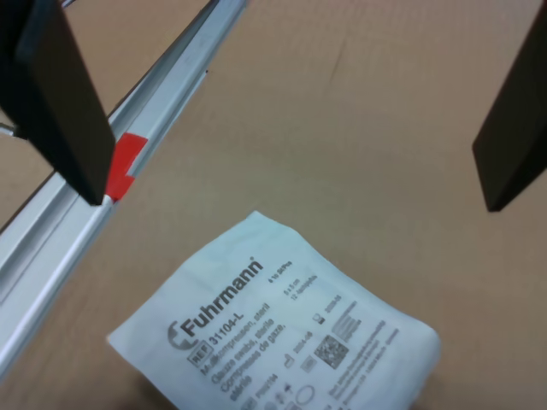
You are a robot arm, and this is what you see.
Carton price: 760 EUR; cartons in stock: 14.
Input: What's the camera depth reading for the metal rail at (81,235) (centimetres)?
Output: The metal rail at (81,235) sits 22.7 cm from the camera.
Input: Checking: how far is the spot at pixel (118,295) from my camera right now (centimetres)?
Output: The range from the camera to the spot at pixel (118,295) is 20.6 cm.
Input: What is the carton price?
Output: The carton price is 760 EUR.
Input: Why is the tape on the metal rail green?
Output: The tape on the rail is red, not green.
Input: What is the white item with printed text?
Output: A sterile gauze compress packet
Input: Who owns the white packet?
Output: Can't tell from the photo
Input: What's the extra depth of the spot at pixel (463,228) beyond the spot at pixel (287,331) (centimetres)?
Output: The range offset of the spot at pixel (463,228) beyond the spot at pixel (287,331) is 7.6 cm.
